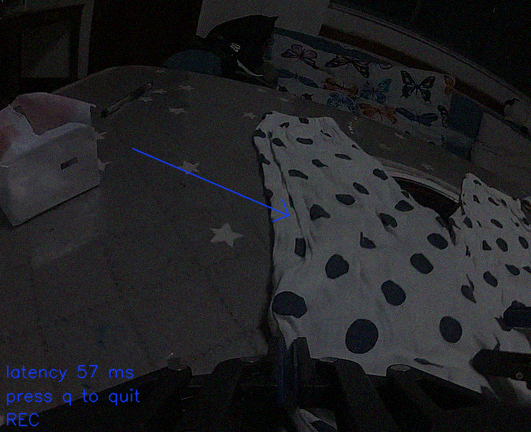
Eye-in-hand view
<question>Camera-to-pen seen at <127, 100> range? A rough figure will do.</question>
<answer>16in.</answer>
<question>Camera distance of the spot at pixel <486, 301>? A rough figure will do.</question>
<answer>9in.</answer>
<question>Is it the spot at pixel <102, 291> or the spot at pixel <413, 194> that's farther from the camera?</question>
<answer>The spot at pixel <413, 194>.</answer>
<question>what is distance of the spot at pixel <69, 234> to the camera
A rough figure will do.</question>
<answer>8in.</answer>
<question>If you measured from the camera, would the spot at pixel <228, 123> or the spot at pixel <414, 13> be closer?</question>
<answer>The spot at pixel <228, 123>.</answer>
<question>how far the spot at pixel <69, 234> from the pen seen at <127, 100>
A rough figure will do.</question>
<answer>11in.</answer>
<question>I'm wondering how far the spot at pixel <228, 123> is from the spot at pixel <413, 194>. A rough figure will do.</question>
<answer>10in.</answer>
